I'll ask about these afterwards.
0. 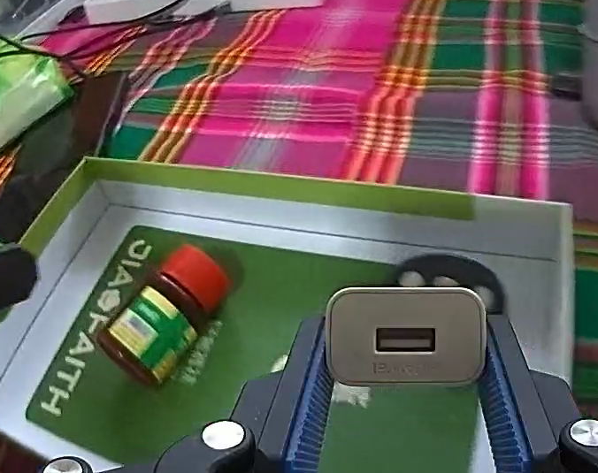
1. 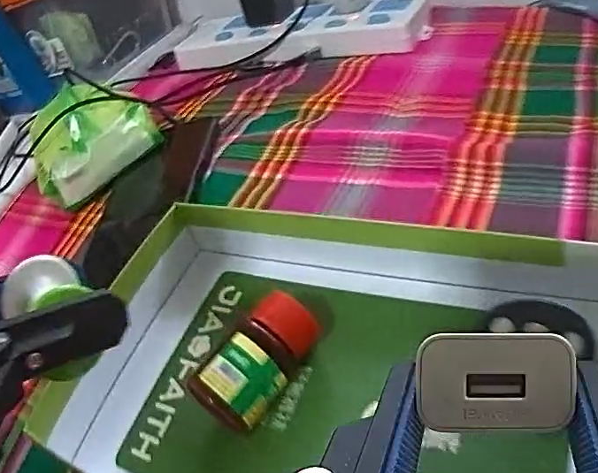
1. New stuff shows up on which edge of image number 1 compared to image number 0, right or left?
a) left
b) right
a)
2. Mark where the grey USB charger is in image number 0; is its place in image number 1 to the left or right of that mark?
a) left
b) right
b)
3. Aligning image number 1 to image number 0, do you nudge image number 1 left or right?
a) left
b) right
a)
